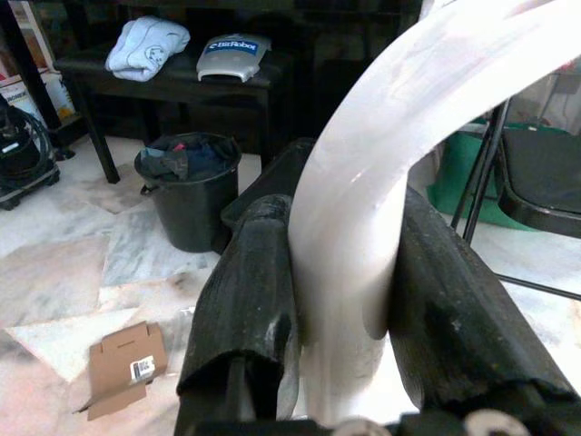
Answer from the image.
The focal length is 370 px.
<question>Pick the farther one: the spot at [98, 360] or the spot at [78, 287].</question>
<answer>The spot at [78, 287].</answer>
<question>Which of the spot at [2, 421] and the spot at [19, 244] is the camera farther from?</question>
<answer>The spot at [19, 244].</answer>
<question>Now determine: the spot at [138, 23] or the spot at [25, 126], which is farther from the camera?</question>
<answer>The spot at [25, 126].</answer>
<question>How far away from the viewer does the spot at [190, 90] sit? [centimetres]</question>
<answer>About 98.6 centimeters.</answer>
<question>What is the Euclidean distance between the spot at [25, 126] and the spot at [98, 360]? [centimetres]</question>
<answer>About 86.3 centimeters.</answer>
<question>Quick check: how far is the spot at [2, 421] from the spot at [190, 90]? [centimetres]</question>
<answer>About 84.8 centimeters.</answer>
